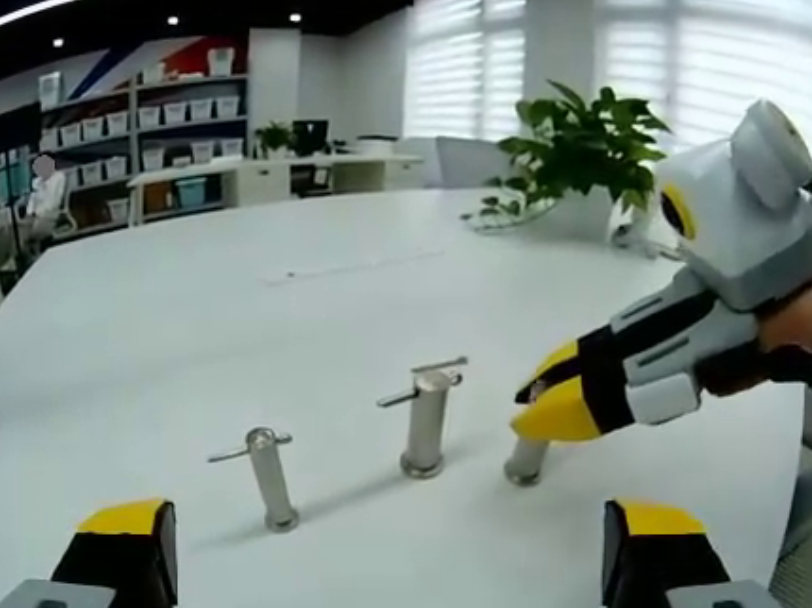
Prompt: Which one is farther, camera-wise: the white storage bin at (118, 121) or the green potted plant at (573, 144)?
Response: the white storage bin

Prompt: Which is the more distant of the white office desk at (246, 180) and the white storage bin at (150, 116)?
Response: the white storage bin

